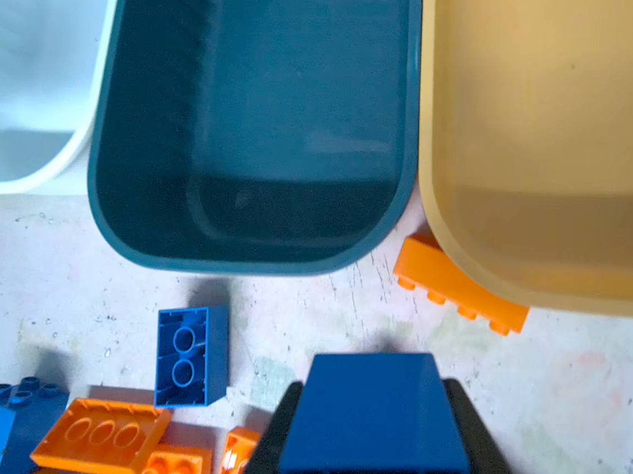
Leaving out the nearer of the studded blue brick at 373,438 and the orange brick at 103,438 to the camera, is the orange brick at 103,438 the one left?
(a) no
(b) yes

(b)

If the camera fired its flash, would the blue block at 192,330 catch less of that light than the studded blue brick at 373,438?
(a) no
(b) yes

(b)

Suppose the camera faces due south. Is the studded blue brick at 373,438 on the east or west side of the orange brick at 103,438?
(a) west
(b) east

(a)

From the camera's view, which side of the blue block at 192,330 should I push, left or right, to slide it away from the studded blue brick at 373,438?
(a) left
(b) right

(b)

